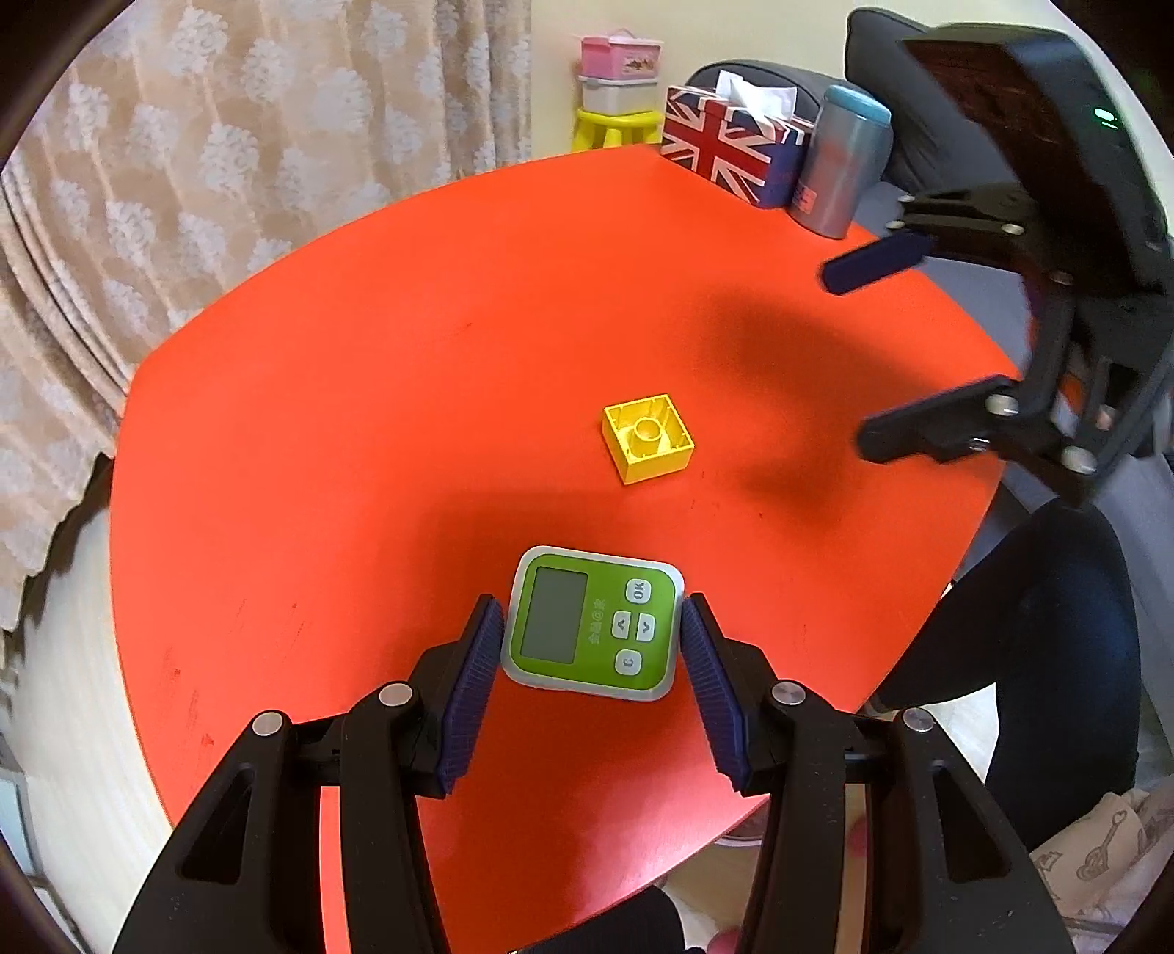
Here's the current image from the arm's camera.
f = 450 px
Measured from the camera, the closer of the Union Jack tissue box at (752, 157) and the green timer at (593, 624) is the green timer.
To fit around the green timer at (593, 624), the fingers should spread 46 mm.
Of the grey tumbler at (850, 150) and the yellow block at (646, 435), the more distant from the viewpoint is the grey tumbler.
